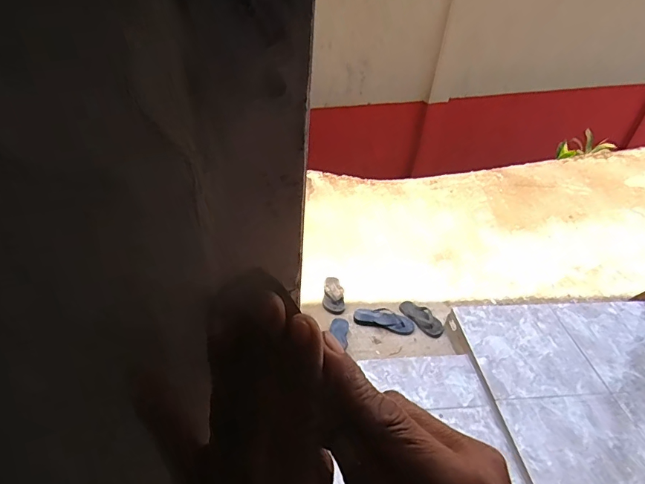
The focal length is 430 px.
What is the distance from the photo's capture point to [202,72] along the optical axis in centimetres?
15.4

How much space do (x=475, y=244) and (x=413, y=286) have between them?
37.5 cm

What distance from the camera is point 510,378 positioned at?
4.512 feet

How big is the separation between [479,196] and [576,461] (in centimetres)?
156.6

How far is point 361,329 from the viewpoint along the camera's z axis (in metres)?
1.63

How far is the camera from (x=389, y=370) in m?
1.40

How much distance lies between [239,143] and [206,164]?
0.055 ft

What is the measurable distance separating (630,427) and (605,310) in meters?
0.50

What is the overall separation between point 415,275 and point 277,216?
78.02 inches

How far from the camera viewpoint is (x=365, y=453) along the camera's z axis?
203mm

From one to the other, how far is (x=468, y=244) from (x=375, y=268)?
0.47 meters

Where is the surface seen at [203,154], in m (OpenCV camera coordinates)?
(-0.048, -0.035, 0.172)

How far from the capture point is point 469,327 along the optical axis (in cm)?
152.2

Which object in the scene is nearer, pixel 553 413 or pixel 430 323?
pixel 553 413

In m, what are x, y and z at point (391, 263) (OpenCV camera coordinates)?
(0.340, 0.105, 2.125)

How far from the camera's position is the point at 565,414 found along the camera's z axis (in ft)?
4.21

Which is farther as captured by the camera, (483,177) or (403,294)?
(483,177)

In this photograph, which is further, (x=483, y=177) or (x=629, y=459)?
(x=483, y=177)

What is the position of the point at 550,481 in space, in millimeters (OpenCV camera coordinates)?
(598, 629, 1127)

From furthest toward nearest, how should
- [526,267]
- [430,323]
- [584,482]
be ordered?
[526,267] > [430,323] > [584,482]

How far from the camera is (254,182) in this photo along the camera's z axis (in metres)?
0.18

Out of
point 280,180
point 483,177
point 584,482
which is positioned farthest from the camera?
point 483,177

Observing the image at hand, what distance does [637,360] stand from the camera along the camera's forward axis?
1468mm
